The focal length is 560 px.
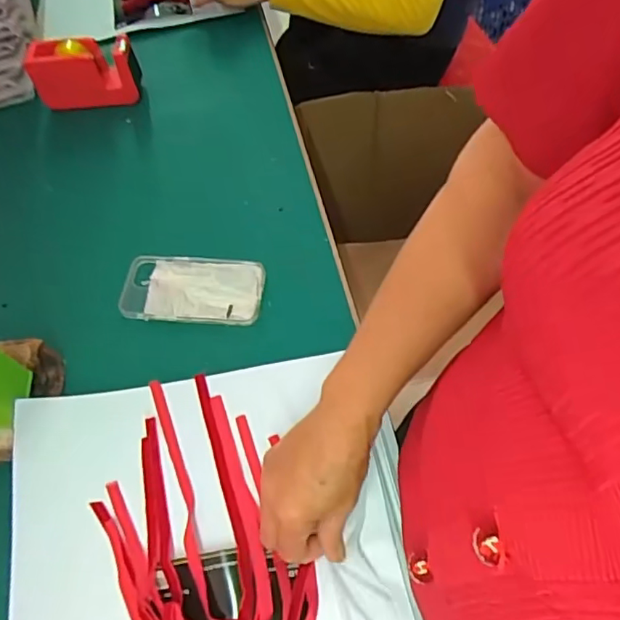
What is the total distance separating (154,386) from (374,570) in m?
0.25

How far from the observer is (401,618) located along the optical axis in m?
0.41

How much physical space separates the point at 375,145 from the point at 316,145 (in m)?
0.12

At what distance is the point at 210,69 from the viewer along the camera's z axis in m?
0.78

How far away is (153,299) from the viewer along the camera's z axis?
1.960 ft

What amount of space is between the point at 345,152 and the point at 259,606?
88.6cm

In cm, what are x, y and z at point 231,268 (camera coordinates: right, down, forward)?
(-8.5, -4.5, 61.1)

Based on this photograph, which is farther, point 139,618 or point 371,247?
point 371,247

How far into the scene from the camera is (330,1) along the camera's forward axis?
796 millimetres

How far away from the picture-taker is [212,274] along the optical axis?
61.2 cm

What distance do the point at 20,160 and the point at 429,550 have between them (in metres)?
0.73

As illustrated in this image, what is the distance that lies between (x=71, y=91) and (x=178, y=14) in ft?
0.74

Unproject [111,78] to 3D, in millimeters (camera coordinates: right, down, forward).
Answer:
(-262, -306, 743)

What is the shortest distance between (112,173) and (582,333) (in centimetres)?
70.9

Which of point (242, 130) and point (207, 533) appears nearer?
point (207, 533)

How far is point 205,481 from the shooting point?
1.544 feet

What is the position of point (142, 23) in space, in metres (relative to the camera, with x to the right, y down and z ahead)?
(-0.256, -0.439, 0.862)

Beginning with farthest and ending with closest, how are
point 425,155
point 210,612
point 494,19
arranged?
point 494,19 > point 425,155 > point 210,612

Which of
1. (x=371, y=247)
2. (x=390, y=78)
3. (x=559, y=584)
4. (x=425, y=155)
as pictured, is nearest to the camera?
(x=559, y=584)

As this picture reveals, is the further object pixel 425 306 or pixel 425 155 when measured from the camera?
pixel 425 155

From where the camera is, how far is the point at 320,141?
1.08 meters

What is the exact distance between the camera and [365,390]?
375 mm

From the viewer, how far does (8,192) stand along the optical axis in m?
0.76
